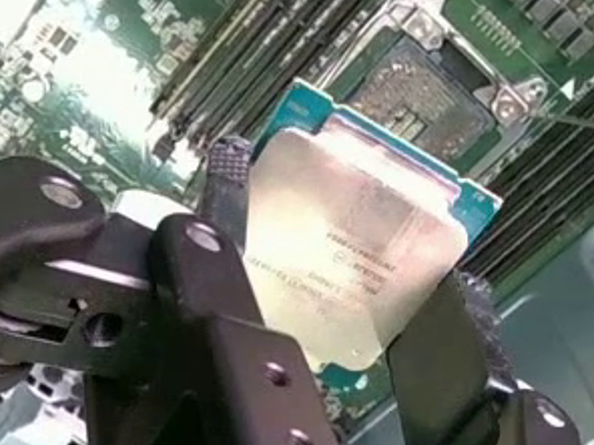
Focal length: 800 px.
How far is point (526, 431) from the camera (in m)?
0.112
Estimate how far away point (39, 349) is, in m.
0.103
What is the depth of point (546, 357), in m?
0.312
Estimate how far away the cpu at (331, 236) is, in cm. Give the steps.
Real size ≈ 4.1 cm
Edges: (245, 185), (428, 294)
Apparent size = √((428 - 245)² + (294 - 185)²) = 213 px
Distance from the camera = focal length × real size / apparent size = 800 × 4.1 / 213 = 15.4 cm
